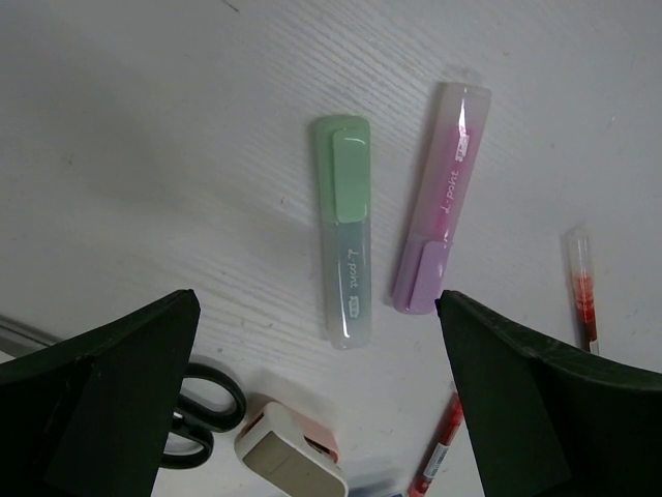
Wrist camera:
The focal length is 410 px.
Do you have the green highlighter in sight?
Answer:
yes
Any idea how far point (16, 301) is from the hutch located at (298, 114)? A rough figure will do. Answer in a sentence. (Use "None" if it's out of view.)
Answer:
None
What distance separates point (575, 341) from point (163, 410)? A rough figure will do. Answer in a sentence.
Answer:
The distance is about 27 cm.
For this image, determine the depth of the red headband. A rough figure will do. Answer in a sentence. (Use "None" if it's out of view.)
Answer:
None
